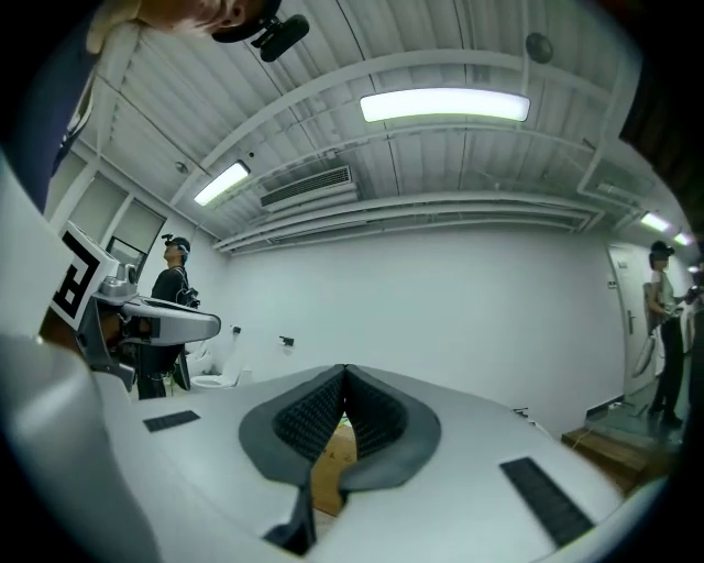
Determine whether the point at <226, 323> is located at a distance greater than 5 meters from the camera. -> nope
Can you tell how far the point at <501, 241> is from the camera? (Unit: metres) Use a full sentence. -> The distance from the camera to the point at <501, 241> is 1.44 meters.
Which would the camera see as farther away: the point at <436, 349> or the point at <328, 323>? Use a full sentence. -> For the point at <436, 349> versus the point at <328, 323>, the deeper object is the point at <328, 323>.
Figure out whether the point at <245, 217> or the point at <463, 299> is nearer the camera. Use a full sentence. -> Between the point at <463, 299> and the point at <245, 217>, the one that comes first in depth is the point at <463, 299>.
what depth is the point at <278, 222> at
(Unit: metres) Use a full sentence. -> The point at <278, 222> sits 2.03 meters from the camera.
Can you measure the point at <463, 299> to the point at <328, 323>? (Unit: metres) Use a full sentence. -> The distance separating the point at <463, 299> and the point at <328, 323> is roughly 1.42 meters.
